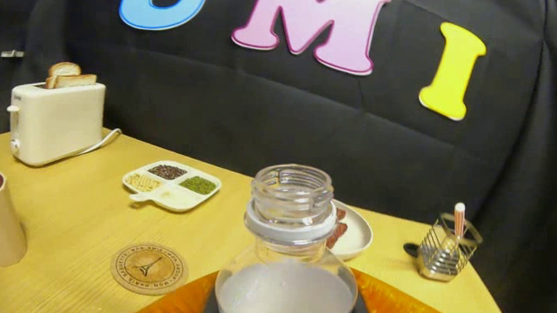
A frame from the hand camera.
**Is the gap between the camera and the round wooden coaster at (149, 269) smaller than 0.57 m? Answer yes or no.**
yes

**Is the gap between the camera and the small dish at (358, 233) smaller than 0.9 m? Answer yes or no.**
yes

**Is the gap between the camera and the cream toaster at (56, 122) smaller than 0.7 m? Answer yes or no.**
yes

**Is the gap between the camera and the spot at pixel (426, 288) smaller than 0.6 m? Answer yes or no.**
yes

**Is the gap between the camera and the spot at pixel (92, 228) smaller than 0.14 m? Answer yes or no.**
no

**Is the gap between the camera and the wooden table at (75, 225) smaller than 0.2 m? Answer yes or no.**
no

